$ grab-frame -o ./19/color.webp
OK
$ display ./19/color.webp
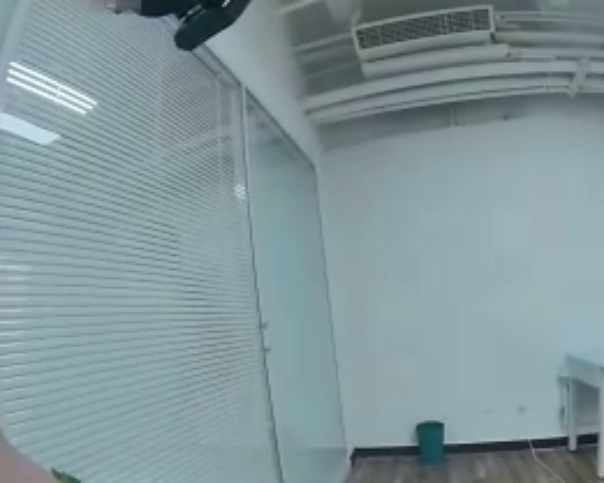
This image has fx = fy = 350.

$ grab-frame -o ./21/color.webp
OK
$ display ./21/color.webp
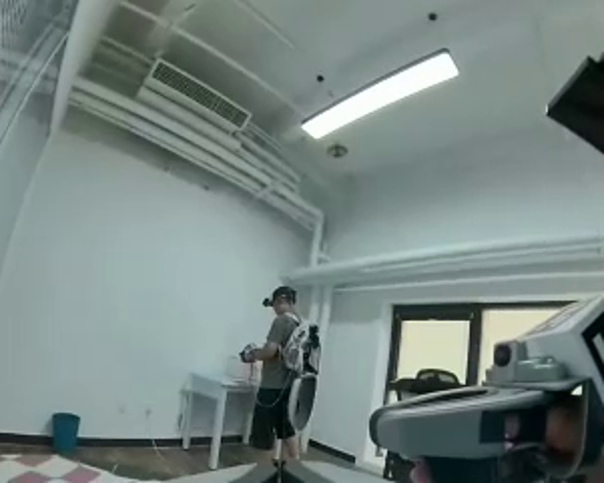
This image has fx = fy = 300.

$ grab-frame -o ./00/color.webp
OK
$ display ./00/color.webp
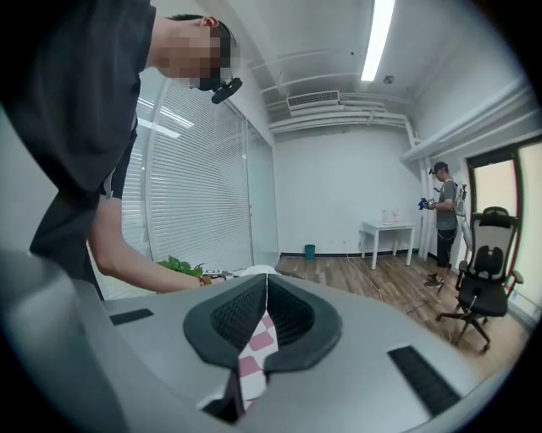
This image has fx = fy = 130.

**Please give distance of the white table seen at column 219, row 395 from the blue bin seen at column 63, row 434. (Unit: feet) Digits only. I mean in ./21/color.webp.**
4.1

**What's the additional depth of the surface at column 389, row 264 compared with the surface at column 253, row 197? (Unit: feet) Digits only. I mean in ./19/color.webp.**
3.0

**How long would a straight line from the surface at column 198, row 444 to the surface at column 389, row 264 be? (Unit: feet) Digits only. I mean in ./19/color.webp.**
6.5

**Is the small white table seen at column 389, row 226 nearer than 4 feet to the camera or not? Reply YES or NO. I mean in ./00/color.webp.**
NO.

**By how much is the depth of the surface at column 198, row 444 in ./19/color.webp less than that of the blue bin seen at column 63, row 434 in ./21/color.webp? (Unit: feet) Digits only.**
1.9

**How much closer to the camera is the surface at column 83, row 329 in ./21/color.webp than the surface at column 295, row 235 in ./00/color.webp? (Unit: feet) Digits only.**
2.1

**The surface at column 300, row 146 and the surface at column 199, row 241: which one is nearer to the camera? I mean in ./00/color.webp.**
surface at column 199, row 241

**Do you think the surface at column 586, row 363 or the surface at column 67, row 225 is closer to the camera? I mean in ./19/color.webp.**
surface at column 67, row 225

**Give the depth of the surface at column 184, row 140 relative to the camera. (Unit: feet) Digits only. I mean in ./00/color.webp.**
2.2

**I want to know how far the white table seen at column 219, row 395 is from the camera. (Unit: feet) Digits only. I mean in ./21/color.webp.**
7.0

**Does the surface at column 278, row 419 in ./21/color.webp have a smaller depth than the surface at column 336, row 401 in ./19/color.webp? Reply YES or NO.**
YES.

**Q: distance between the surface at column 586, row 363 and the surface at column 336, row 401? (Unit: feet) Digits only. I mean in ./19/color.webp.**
5.7

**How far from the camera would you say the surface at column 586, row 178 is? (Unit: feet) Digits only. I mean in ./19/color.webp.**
7.4

